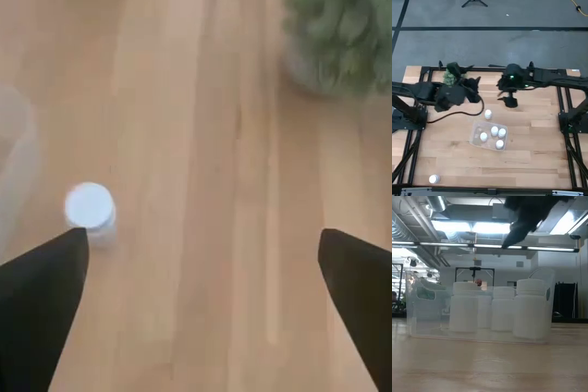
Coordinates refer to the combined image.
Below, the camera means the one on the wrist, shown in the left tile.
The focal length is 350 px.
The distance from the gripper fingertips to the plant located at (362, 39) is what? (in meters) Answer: 0.275 meters
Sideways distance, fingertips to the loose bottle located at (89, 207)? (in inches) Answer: left: 2.8 inches
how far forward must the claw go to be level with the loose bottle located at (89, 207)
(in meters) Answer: 0.146 meters
